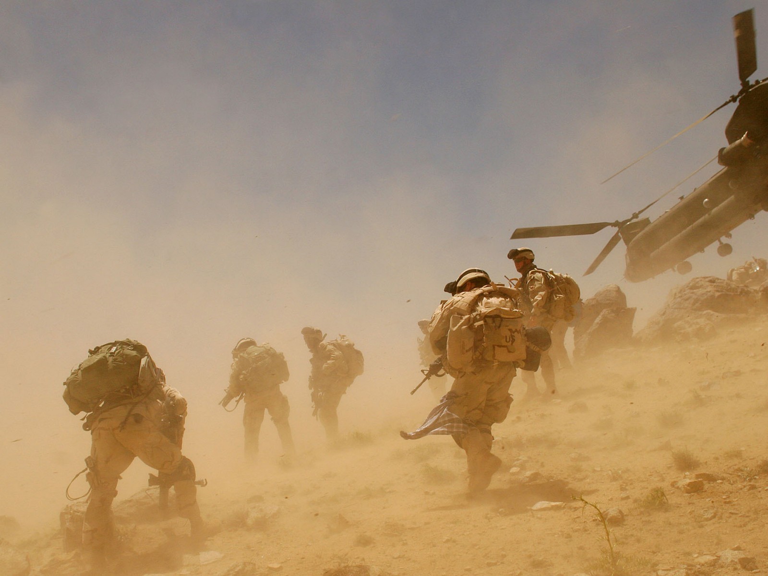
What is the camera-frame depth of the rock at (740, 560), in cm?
262.7
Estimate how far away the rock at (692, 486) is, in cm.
373.8
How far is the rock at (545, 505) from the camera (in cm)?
415.0
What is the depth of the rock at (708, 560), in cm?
268.2
